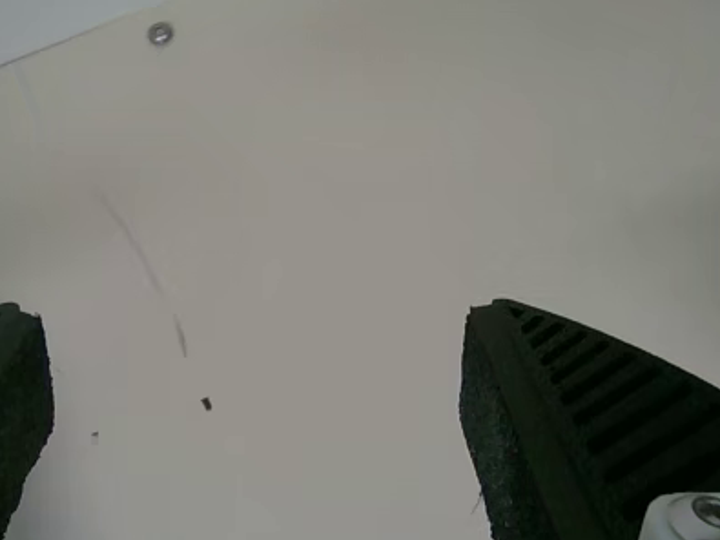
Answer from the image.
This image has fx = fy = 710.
Q: Tell me the distance from the viewpoint to the point at (x=451, y=205). A rough figure will do.
A: 37 centimetres
Q: What's the depth of the point at (x=607, y=26) in this frame? A rough figure will do.
A: 39 centimetres
Q: Compute the depth of the point at (x=68, y=278) in camera coordinates. A rough figure will do.
A: 36 centimetres
Q: What depth would a depth sensor at the camera report for the point at (x=442, y=471)? A rough figure will do.
A: 34 centimetres
Q: Depth reading at the point at (x=208, y=416)? A rough figure will do.
A: 35 centimetres
Q: i need the depth for the point at (x=709, y=276)
A rough figure will do.
A: 36 centimetres
Q: How far does the point at (x=2, y=154) sit from the point at (x=208, y=416)? A rough figure will do.
A: 19 centimetres
Q: How far is it from the point at (x=442, y=471) over to the point at (x=709, y=276)? A rough figure will do.
A: 16 centimetres
